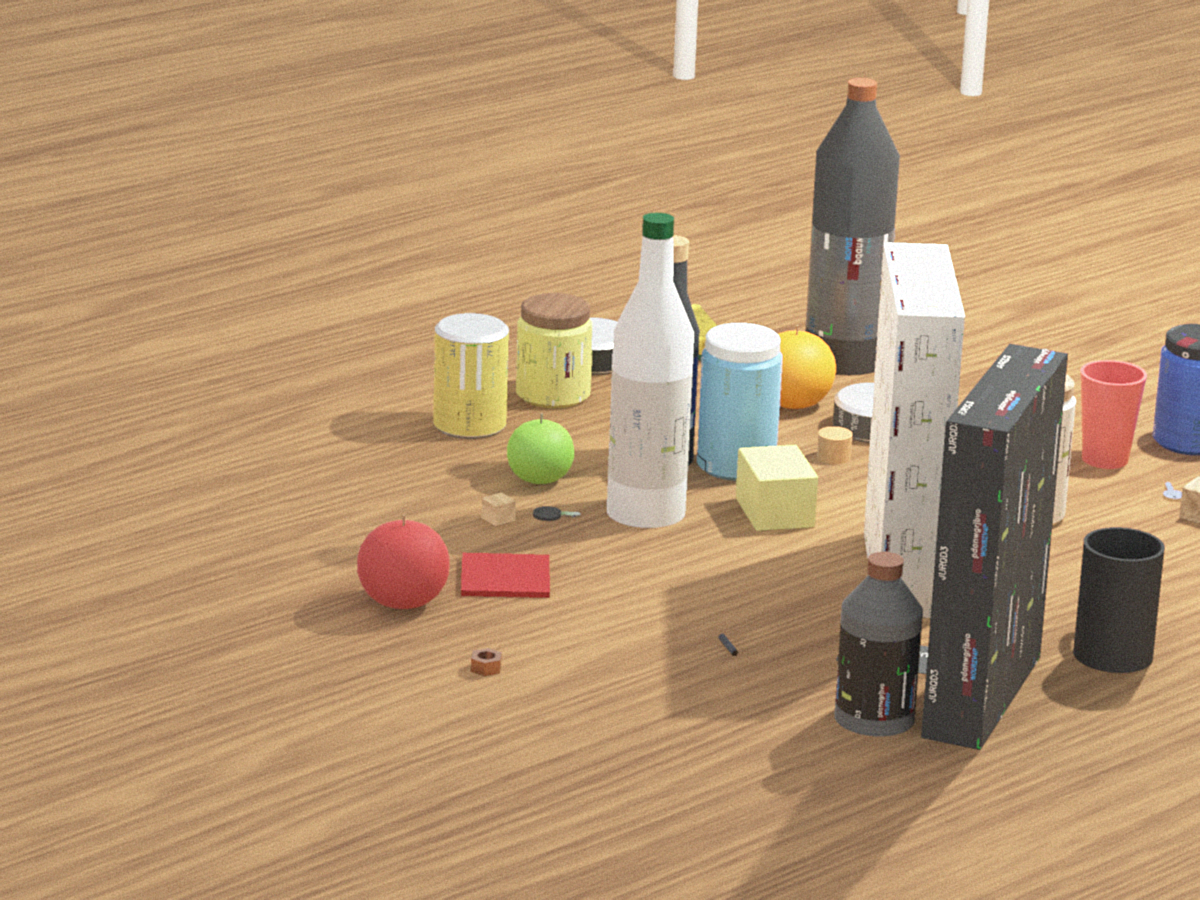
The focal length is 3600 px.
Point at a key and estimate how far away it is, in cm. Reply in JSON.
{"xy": [552, 513], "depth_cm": 346.3}
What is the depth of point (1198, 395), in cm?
362.5
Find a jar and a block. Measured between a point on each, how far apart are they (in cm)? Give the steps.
Jar: pixel (737, 395), depth ≈ 351.6 cm
Block: pixel (498, 509), depth ≈ 343.2 cm
Offset across the image ≈ 25.6 cm
Depth offset = 351.6 − 343.2 = 8.4 cm
Straight-line distance = √(offset across the image² + depth offset²) = √(25.6² + 8.4²) = 26.9 cm
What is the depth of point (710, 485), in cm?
354.6
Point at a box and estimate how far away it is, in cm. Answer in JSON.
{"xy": [912, 407], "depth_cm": 320.4}
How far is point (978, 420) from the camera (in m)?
2.957
